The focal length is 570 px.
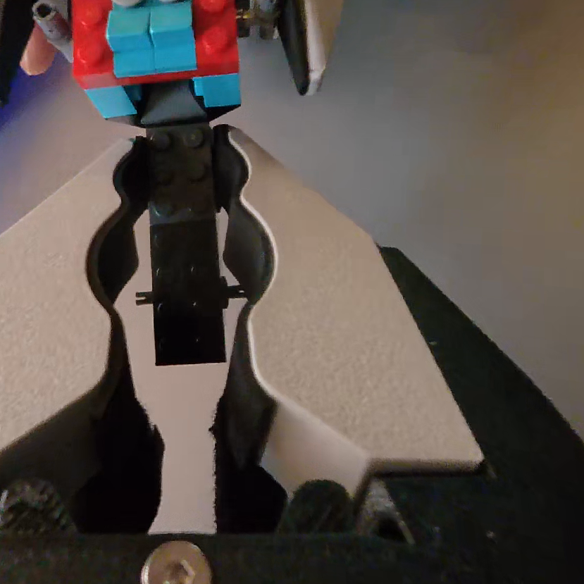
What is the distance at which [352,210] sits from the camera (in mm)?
194

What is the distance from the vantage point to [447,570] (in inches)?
2.37

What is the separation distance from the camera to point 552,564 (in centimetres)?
6.7

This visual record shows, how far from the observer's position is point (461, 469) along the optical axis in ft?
0.239

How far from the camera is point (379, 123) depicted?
207mm

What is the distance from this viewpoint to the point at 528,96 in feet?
0.646

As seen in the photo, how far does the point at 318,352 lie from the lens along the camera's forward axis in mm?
81

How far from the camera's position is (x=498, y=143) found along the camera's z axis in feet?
0.631

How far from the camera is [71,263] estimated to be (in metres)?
0.087
